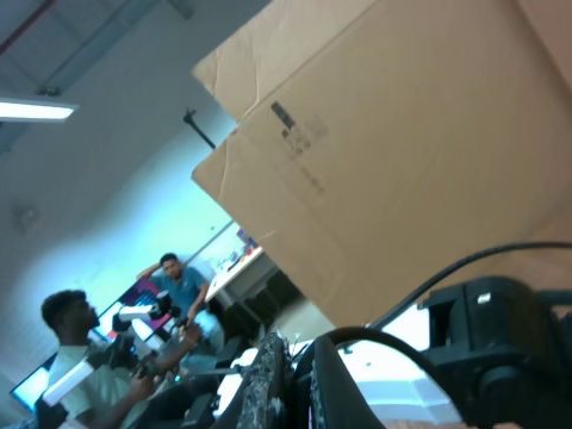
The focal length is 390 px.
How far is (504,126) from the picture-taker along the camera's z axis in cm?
86.0

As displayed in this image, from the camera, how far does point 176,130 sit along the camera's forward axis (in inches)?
152.83

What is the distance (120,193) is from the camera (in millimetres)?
4026

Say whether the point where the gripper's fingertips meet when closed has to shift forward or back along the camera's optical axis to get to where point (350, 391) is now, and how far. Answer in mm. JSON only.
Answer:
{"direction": "back", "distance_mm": 30}

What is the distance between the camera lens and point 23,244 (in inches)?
163.34

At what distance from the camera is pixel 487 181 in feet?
2.928

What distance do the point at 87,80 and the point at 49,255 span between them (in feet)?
6.032

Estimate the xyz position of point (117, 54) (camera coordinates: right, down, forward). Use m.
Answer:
(-1.614, -1.542, 3.789)

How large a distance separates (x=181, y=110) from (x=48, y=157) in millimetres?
1443

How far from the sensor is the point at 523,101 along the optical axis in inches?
33.33

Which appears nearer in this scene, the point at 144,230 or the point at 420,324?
the point at 420,324

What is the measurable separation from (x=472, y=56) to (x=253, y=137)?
510 mm

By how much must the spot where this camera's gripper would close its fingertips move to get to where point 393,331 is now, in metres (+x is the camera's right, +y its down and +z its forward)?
(0.069, 0.046, 0.168)

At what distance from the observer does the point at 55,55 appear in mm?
3639

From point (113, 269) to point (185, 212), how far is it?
98.5 centimetres

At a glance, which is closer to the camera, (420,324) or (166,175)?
(420,324)

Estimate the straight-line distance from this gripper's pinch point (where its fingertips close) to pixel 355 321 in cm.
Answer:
90.4

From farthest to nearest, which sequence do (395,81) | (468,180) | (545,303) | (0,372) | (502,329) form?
(0,372), (468,180), (395,81), (545,303), (502,329)

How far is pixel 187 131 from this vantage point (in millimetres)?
3875

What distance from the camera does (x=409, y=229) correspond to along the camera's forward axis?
907 millimetres

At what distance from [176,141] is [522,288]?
3938 mm

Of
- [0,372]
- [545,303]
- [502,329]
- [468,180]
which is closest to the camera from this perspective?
[502,329]

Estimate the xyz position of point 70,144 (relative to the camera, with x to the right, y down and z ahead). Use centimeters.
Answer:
(-213.8, -69.7, 396.7)

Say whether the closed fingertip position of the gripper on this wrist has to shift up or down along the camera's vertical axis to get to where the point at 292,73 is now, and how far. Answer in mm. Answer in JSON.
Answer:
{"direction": "up", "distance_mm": 334}

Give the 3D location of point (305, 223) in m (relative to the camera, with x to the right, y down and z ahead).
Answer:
(0.046, 0.020, 0.877)

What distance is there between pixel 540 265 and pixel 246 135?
711 mm

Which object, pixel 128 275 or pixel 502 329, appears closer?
pixel 502 329
